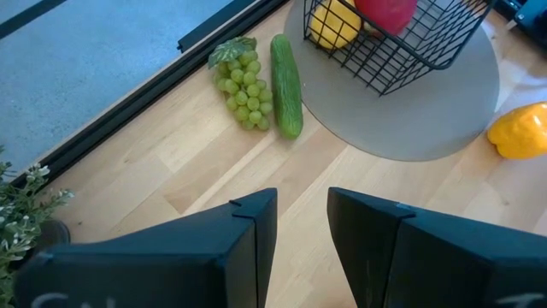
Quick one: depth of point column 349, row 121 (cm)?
The distance from the camera to point column 349, row 121 is 41.9 cm.
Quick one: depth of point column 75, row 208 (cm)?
The distance from the camera to point column 75, row 208 is 33.9 cm.
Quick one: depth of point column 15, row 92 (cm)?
The distance from the camera to point column 15, row 92 is 114.4 cm.
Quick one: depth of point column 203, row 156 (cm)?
The distance from the camera to point column 203, row 156 is 38.3 cm.
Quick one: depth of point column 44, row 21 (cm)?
The distance from the camera to point column 44, row 21 is 127.1 cm.
